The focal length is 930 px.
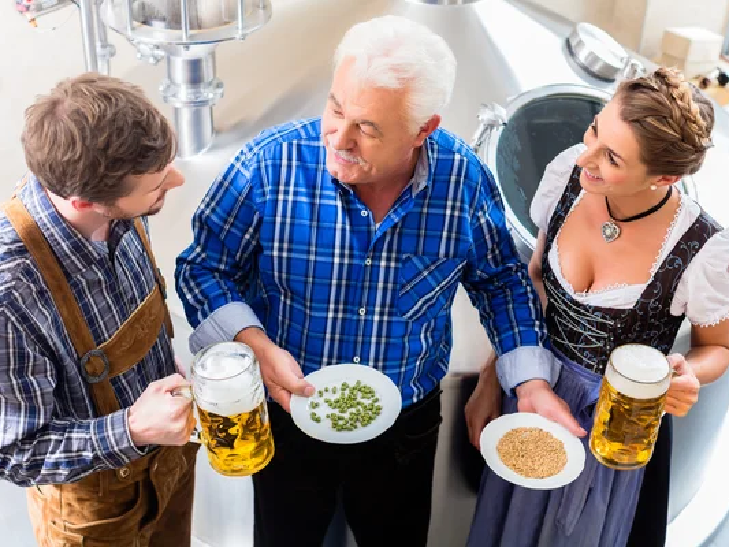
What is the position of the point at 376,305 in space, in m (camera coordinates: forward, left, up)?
(2.07, -0.03, -0.07)

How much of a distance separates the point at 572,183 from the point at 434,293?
1.36ft

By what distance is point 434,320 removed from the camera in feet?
7.07

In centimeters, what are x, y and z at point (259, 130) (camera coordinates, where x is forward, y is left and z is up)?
(280, 32, 43)

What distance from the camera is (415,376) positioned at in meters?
2.19

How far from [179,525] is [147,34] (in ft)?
4.06

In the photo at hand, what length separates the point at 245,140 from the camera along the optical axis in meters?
2.77

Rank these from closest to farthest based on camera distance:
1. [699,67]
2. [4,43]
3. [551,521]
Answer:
1. [551,521]
2. [4,43]
3. [699,67]

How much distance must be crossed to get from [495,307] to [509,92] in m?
0.91

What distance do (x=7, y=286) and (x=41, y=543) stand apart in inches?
28.1

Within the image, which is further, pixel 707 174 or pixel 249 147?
pixel 707 174

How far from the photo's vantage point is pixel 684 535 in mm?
3141

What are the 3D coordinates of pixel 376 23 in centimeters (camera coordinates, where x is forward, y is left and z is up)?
(187, -2, 50)

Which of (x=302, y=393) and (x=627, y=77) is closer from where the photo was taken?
(x=302, y=393)

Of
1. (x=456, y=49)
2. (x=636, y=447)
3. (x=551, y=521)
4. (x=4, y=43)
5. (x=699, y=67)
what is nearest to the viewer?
(x=636, y=447)

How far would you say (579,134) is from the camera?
9.54ft

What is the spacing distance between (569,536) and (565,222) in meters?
0.81

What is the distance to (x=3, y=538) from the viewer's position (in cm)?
303

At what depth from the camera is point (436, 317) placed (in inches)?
85.1

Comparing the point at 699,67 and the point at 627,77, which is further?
the point at 699,67

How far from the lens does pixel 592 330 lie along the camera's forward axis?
208 centimetres

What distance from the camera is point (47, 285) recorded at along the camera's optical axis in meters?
1.67

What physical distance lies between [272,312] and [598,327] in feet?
2.42
